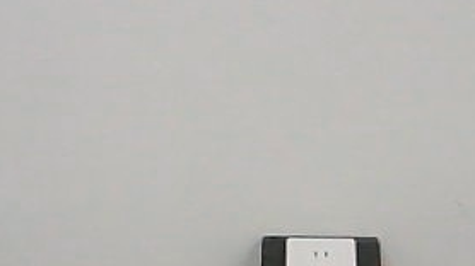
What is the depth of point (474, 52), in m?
0.951
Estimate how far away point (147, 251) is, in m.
1.066
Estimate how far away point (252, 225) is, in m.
1.053
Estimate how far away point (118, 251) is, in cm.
106.4
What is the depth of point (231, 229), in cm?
105.4
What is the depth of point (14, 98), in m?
0.984
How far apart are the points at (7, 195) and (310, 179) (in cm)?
37.2
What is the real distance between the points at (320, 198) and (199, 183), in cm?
15.0
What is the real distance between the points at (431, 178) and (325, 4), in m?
0.244
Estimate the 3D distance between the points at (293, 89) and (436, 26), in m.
0.177
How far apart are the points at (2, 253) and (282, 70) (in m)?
0.429
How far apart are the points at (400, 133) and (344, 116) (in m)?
0.071
